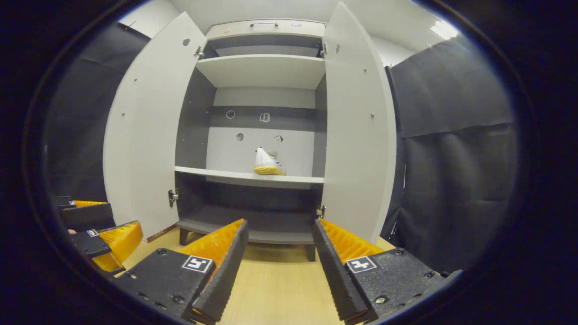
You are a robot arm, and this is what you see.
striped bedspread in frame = nope
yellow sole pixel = (x=266, y=172)
